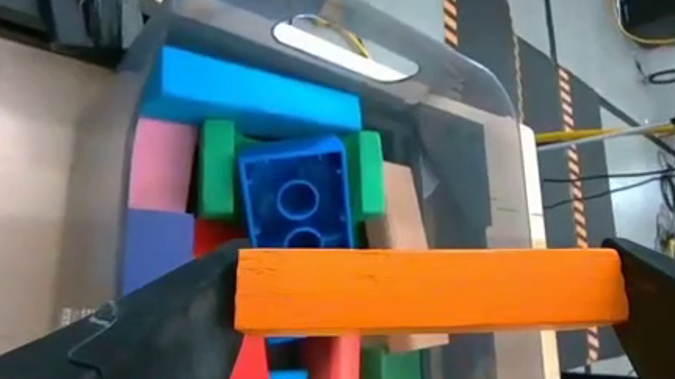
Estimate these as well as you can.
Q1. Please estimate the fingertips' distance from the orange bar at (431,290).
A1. 20 mm.

